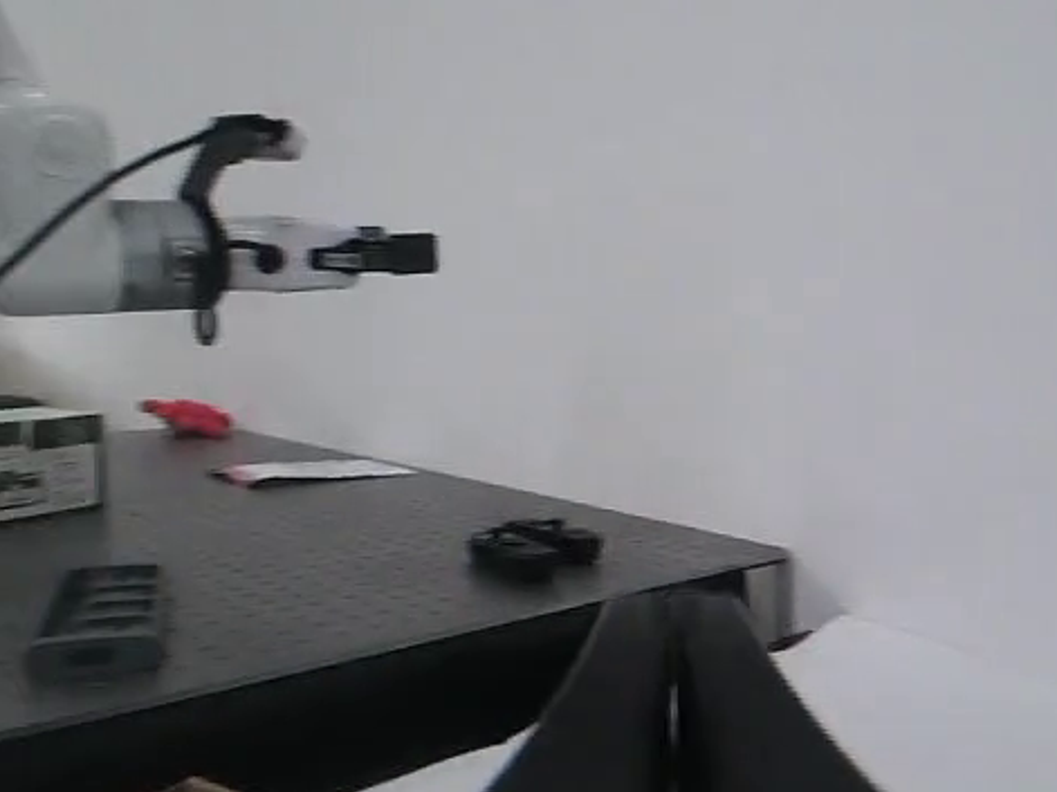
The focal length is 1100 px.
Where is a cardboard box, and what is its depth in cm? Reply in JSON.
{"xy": [23, 461], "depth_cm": 99.6}
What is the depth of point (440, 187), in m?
1.276
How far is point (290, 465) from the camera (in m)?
1.355
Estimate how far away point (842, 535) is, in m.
0.946
